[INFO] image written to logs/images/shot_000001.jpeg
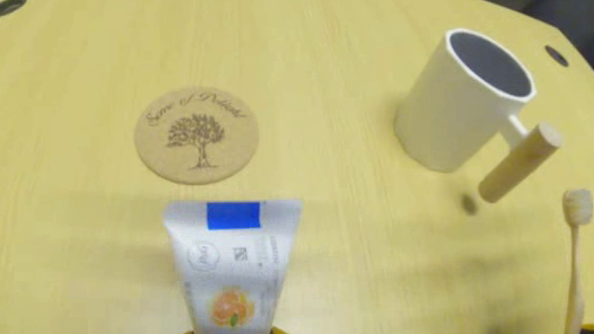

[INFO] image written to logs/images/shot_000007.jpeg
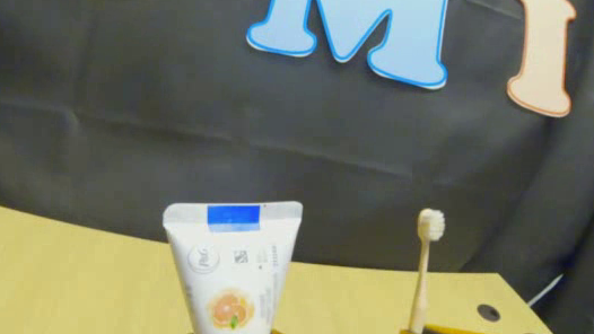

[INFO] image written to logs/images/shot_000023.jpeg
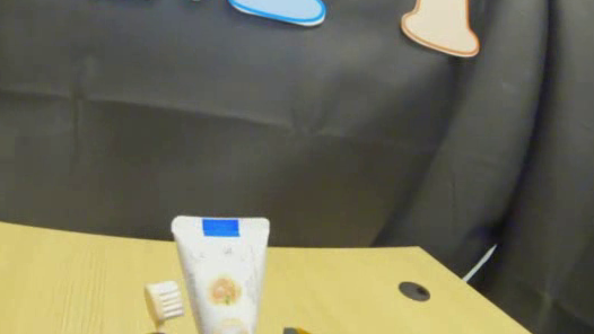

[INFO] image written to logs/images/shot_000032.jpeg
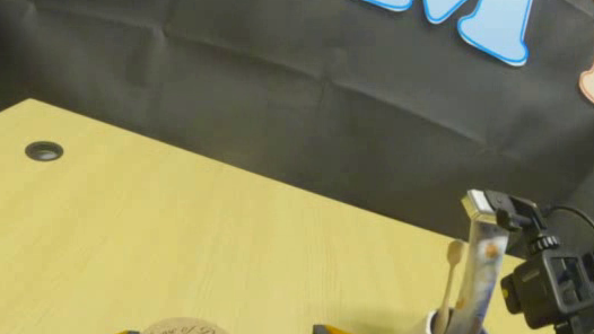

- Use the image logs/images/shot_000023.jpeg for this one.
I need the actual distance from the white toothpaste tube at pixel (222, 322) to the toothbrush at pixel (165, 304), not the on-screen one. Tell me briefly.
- roughly 1.3 inches
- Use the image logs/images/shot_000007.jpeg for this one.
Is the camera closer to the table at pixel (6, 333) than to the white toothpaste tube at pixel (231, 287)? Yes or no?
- No
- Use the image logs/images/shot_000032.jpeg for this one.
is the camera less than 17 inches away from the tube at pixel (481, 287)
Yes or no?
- Yes
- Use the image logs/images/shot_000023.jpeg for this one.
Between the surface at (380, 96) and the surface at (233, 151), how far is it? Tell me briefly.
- Approximately 11.8 inches.
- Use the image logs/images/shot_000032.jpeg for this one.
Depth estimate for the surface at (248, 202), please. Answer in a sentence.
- The depth is 21.3 inches.
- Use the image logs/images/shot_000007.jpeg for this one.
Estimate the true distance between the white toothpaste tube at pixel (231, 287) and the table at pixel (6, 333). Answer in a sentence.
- It comes to 16.6 inches.
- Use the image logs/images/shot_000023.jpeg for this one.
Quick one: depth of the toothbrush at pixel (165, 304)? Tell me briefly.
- Around 6.5 inches.
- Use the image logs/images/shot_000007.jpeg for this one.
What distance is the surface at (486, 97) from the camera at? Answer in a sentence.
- That's 28.3 inches.
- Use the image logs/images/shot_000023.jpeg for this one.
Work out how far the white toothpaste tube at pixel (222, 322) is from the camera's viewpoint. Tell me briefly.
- Around 6.6 inches.
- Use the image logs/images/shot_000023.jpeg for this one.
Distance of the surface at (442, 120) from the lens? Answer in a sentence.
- I'd estimate 28.2 inches.
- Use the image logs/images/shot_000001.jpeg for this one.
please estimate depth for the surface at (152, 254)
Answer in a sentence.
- I'd estimate 8.5 inches.
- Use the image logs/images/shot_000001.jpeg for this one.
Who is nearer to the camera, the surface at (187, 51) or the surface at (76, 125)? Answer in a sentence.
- The surface at (76, 125) is in front.
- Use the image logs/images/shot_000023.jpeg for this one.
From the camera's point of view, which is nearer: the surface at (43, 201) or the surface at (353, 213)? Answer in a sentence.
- The nearer one is the surface at (43, 201).
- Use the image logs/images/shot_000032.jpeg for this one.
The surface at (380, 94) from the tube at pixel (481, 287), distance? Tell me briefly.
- Estimated: 20.1 inches.
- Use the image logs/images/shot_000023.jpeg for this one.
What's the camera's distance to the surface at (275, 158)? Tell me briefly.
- 25.0 inches.
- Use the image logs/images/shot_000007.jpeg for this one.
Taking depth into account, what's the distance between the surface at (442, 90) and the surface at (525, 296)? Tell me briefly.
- About 32.4 inches.
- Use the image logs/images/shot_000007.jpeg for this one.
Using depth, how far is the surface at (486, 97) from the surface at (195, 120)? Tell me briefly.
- Roughly 24.9 inches.
